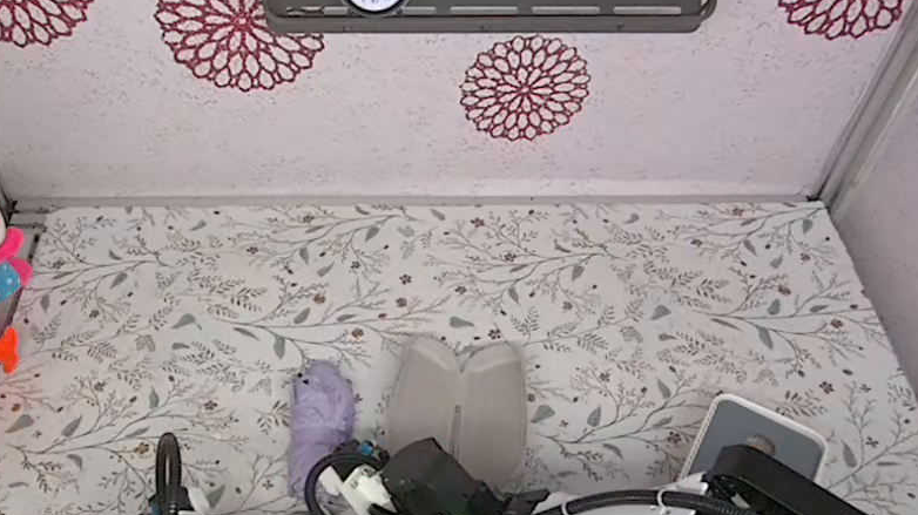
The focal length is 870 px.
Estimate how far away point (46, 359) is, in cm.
107.7
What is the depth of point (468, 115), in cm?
118.3
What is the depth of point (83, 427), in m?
1.014
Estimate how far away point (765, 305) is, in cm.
113.3
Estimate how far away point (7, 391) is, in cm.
104.4
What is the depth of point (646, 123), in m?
1.200
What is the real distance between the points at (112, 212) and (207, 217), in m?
0.136
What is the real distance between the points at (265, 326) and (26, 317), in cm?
30.7
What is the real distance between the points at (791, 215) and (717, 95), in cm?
21.6
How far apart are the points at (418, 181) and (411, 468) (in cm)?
62.0
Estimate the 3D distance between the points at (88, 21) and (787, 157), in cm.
96.5
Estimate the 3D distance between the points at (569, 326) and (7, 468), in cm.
68.8
